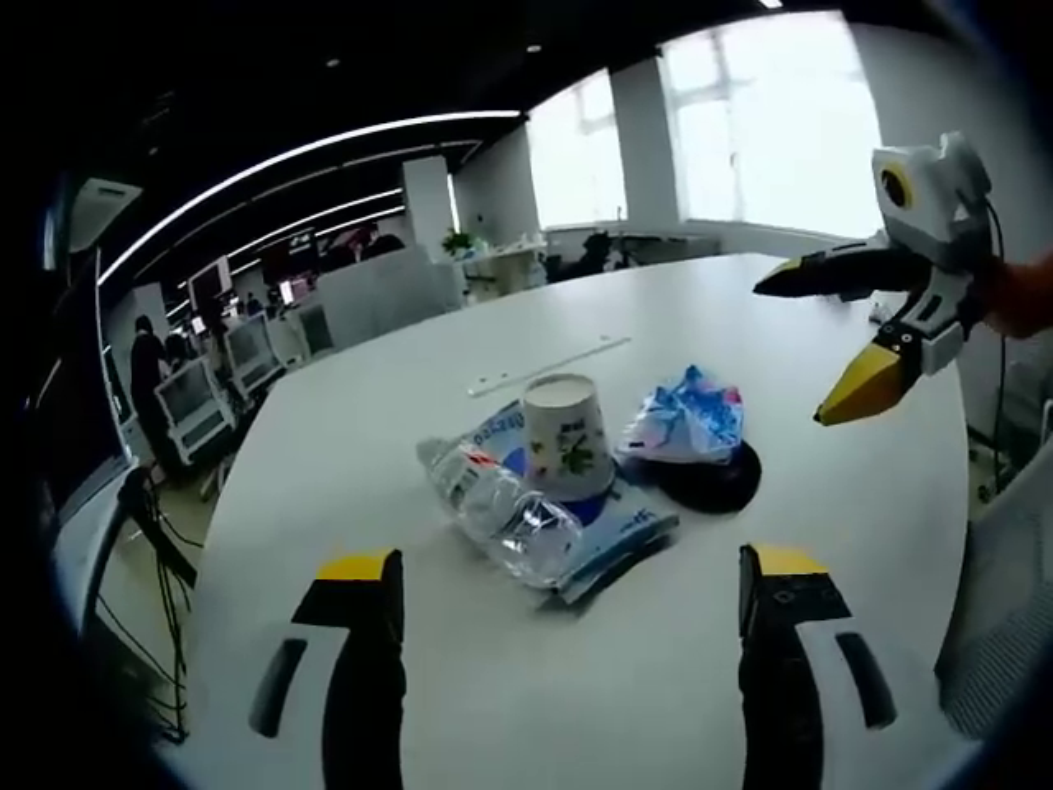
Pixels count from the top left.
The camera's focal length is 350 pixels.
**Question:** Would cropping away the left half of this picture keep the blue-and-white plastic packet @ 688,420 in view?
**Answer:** yes

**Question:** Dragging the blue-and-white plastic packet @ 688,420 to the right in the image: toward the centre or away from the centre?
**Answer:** away from the centre

